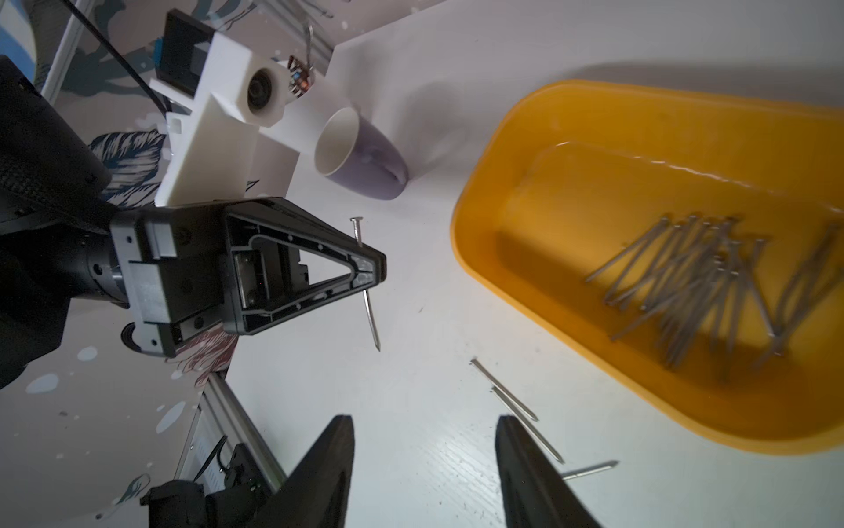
Query: need to line the fingers up with the purple mug, which way, left or right? Answer in a sentence.
Result: I'm going with left.
Query: How far forward must the end effector still travel before its fingertips draw level with the purple mug, in inches? A rough figure will do. Tell me briefly.
Result: Roughly 11 inches ahead of the tips.
